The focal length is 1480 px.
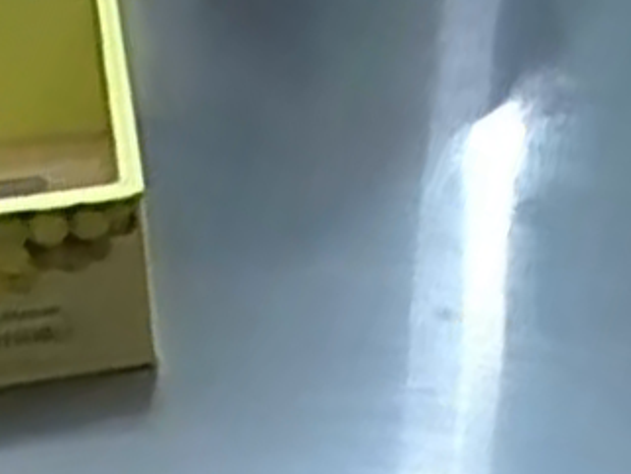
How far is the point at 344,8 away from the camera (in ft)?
4.745

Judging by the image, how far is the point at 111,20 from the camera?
33.11 inches

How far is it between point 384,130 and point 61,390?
2.651 ft

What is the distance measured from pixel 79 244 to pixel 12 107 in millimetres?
214

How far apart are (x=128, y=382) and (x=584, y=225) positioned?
26.6 centimetres

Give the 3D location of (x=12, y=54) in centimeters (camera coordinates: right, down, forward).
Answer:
(-17.7, -10.7, 86.9)

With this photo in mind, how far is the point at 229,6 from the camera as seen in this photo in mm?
1421

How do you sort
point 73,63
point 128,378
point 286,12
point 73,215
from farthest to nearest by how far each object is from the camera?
point 286,12 > point 73,63 > point 128,378 > point 73,215

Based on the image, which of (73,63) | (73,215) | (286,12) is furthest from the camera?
(286,12)

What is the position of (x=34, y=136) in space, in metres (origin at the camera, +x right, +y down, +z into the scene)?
(-0.168, -0.060, 0.888)

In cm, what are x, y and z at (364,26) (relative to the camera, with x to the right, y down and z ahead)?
(4.9, -20.8, 146.1)

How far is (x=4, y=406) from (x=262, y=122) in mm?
782

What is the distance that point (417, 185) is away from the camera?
153.8cm

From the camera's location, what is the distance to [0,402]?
0.750 m

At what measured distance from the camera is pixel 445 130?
1536mm

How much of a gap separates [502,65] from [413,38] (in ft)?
0.304

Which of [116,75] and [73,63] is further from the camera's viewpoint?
[73,63]

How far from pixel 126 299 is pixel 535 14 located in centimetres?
78.4

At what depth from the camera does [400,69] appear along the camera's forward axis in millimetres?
1495

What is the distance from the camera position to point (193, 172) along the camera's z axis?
58.63 inches

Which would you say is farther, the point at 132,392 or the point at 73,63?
the point at 73,63

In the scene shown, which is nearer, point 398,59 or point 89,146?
point 89,146

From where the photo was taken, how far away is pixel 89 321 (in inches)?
28.12
